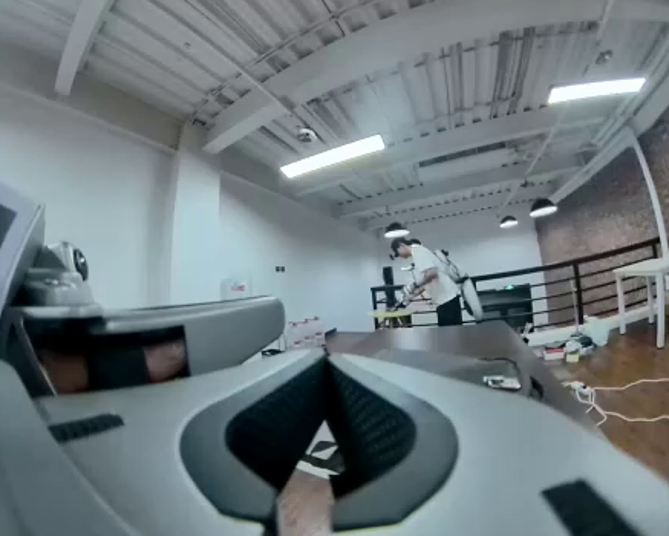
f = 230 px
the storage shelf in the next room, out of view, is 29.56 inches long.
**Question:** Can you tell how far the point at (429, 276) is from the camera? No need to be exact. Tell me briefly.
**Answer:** About 2.2 m.

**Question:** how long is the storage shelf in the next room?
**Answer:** it's 29.56 inches long.

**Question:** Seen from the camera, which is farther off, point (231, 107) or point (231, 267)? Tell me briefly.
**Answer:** Probably point (231, 267).

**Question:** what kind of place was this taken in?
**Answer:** it's an indoor room with white walls, a brick wall on one side and a wooden floor.

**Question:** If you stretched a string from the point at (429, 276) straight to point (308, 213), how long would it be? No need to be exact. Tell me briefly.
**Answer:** Straight line: 2.9 m.

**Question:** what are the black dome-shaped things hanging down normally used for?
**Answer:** they're pendant lamps, used for lighting up a room.

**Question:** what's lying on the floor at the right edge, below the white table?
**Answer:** a white cable

